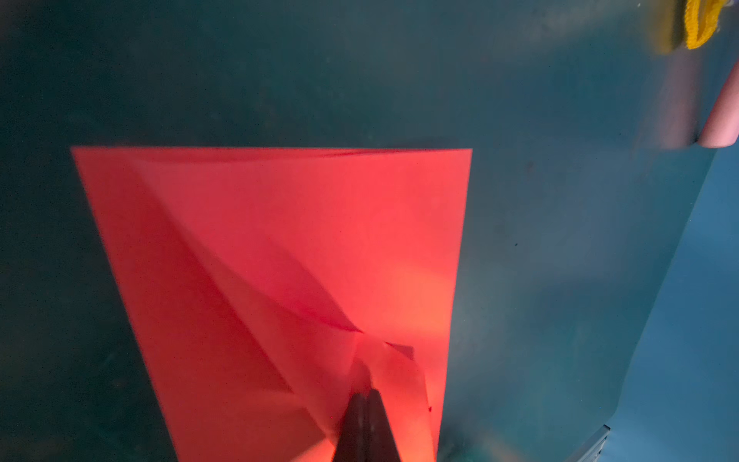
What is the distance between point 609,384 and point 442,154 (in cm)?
47.4

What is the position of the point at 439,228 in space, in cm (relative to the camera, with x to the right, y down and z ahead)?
(2.6, -0.4, 9.3)

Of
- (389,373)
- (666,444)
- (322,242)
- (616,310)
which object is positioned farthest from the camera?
(666,444)

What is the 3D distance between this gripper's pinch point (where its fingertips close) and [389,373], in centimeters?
1.1

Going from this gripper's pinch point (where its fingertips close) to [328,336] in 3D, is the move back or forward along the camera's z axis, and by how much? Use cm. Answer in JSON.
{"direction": "back", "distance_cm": 1.7}

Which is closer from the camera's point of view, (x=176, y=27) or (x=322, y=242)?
(x=176, y=27)

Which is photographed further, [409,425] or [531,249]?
[531,249]

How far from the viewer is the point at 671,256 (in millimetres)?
358

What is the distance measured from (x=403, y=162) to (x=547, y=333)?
177 mm

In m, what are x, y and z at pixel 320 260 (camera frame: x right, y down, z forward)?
(-0.013, 0.005, 0.071)

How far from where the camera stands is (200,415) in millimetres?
66

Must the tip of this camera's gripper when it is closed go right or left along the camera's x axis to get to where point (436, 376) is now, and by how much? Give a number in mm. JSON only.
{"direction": "right", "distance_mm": 32}

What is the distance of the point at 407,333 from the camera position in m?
0.10

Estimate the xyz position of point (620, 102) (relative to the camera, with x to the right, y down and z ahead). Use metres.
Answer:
(0.148, -0.075, 0.150)

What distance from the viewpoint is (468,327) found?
0.410 ft

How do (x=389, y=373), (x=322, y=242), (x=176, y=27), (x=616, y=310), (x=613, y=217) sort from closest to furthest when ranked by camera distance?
(x=176, y=27) → (x=322, y=242) → (x=389, y=373) → (x=613, y=217) → (x=616, y=310)

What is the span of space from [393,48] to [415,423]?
0.14 m

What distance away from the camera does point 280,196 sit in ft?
0.20

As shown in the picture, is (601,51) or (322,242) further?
(601,51)

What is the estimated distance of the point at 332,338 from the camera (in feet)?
0.26

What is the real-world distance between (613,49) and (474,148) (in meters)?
0.11

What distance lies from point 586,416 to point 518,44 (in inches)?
16.96

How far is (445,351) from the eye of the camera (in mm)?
116

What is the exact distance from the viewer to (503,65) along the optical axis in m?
0.09

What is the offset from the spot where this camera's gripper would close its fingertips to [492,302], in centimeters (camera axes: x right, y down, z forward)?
(6.5, -2.1, 3.7)

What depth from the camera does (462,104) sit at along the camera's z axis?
0.287 ft

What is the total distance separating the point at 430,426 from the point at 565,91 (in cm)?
16.1
